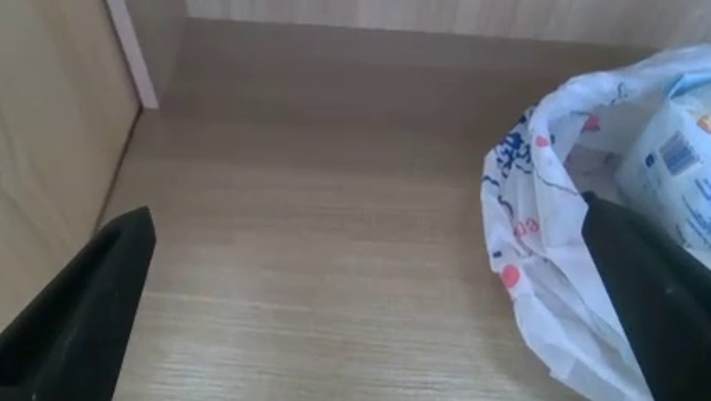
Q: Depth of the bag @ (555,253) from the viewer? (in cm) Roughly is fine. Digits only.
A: 37
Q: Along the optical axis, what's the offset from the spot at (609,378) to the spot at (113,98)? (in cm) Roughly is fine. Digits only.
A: 13
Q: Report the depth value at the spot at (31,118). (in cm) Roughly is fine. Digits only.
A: 34
